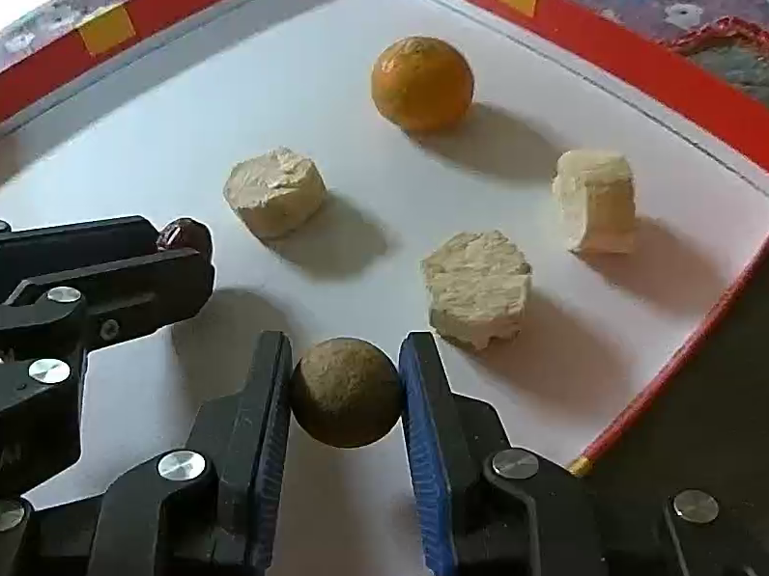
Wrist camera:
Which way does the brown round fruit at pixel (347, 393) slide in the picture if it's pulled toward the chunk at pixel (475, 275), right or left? right
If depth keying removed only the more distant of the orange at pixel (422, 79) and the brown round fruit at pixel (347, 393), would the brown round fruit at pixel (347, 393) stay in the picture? yes
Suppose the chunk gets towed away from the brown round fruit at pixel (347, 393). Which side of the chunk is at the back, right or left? left
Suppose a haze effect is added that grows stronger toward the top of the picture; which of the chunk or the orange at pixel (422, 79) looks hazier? the orange
